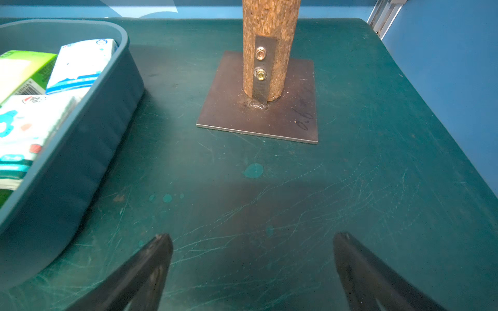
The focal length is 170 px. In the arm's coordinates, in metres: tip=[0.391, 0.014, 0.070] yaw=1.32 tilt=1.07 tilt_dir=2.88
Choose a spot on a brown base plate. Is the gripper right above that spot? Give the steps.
Brown base plate: at (288, 121)
Where the gripper would land: (247, 256)
Offset right in the image: about 0.048 m
Offset up in the image: about 0.136 m
Image right, in the arm's axes = (cos(yaw), sin(yaw)) = (cos(1.32), sin(1.32)) = (0.248, 0.969)
Image up, in the arm's axes = (-sin(yaw), cos(yaw)) = (-0.969, 0.248)
Move = offset right * image right + offset up * image up = 0.048 * (0.248, 0.969) + 0.136 * (-0.969, 0.248) = (-0.120, 0.080) m
Goal = tip + move = (0.391, 0.014) + (-0.120, 0.080) = (0.271, 0.094) m
Distance to move = sqrt((-0.120)^2 + 0.080^2) = 0.144 m
Lined up (within 0.02 m)? 0.144 >= 0.02, so no
